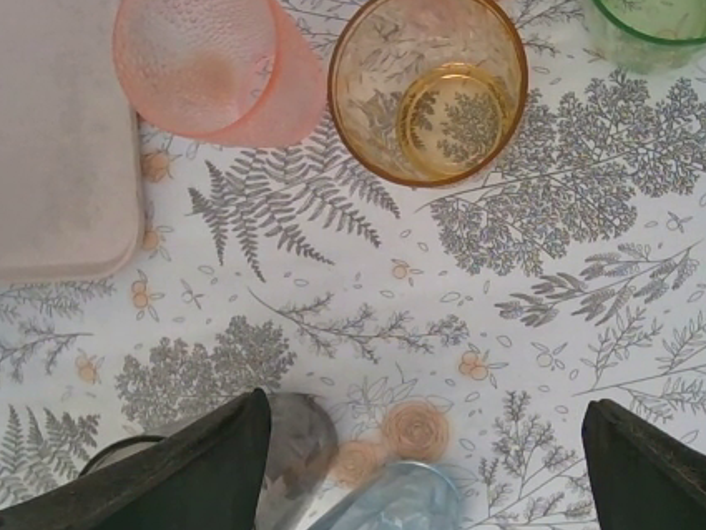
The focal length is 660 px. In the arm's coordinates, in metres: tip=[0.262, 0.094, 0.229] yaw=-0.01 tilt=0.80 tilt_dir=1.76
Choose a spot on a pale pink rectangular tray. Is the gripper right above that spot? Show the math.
Pale pink rectangular tray: pixel (17, 130)
Spot straight below the gripper: (507, 328)
Offset right in the picture ≈ -0.299 m
Offset up in the picture ≈ 0.115 m
Picture right, in the arm's axes = (cos(yaw), sin(yaw)) = (cos(-0.01), sin(-0.01)) = (1.000, -0.010)
Picture up, in the arm's axes = (-sin(yaw), cos(yaw)) = (0.010, 1.000)
Move = offset right × picture right + offset up × picture up = -0.299 × (1.000, -0.010) + 0.115 × (0.010, 1.000) = (-0.298, 0.118) m
New position = tip + move = (0.262, 0.094) + (-0.298, 0.118) = (-0.036, 0.212) m
Distance to move = √((-0.298)² + 0.118²) = 0.321 m
Lined up (within 0.02 m)? 0.321 ≥ 0.02, so no
